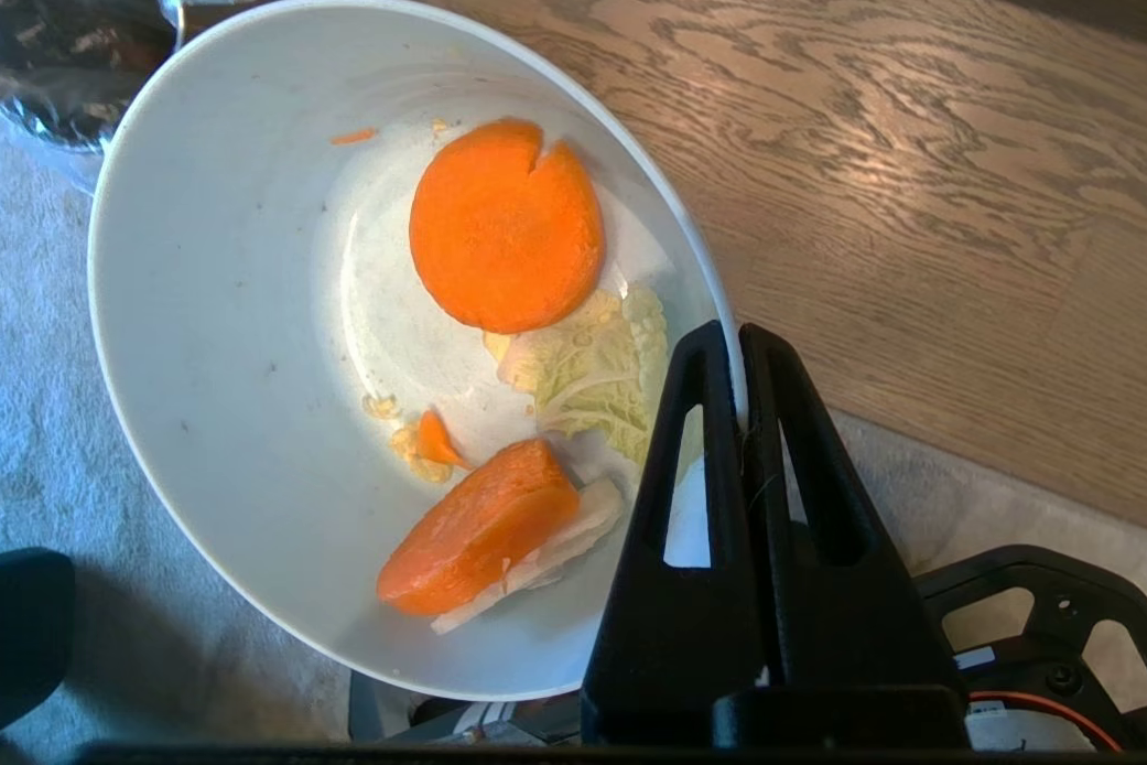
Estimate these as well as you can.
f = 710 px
If the liner were slid straight up to the top edge of the photo, would it still be in the left half?
Yes

Which way should the camera turn, left or right, for the liner to still be visible after whatever is at the centre of the current view has left the frame?
Left

